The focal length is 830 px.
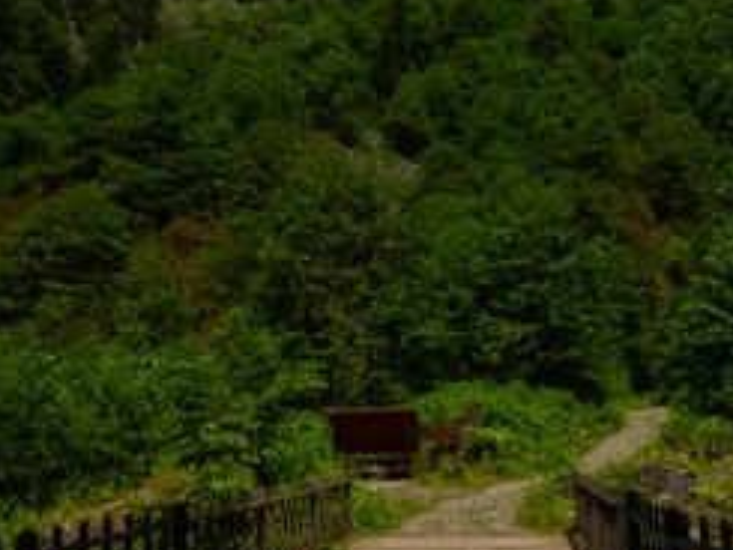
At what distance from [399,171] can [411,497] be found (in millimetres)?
46899

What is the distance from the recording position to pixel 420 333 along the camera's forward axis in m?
26.7

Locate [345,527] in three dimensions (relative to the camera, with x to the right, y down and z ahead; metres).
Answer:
(-0.29, 3.71, 12.00)

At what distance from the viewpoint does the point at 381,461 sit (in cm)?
1831

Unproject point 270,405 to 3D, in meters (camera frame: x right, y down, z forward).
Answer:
(-1.34, 1.89, 11.97)

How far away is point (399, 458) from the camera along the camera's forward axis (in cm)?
1832

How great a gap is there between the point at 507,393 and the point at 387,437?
19.7ft

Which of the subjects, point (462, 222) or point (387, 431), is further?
point (462, 222)

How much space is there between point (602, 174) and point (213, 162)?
2511cm

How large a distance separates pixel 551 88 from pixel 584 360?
152 ft

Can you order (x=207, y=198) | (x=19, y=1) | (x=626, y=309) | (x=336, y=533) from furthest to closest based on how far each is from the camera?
(x=19, y=1) → (x=207, y=198) → (x=626, y=309) → (x=336, y=533)

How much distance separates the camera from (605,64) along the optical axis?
7421 cm

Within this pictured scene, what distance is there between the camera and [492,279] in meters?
27.0

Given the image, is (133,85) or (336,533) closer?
(336,533)

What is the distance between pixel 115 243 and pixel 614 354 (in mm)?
22858

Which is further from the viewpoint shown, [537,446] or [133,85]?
[133,85]

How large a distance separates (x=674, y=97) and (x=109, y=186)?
4535cm

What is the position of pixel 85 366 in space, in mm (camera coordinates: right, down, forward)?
(-4521, 1515, 13856)

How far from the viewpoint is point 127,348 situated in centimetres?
1926

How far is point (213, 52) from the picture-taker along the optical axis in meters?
72.6

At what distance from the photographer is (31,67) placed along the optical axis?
65714mm

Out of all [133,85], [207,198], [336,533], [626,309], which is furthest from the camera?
[133,85]

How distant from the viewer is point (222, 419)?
37.9 feet
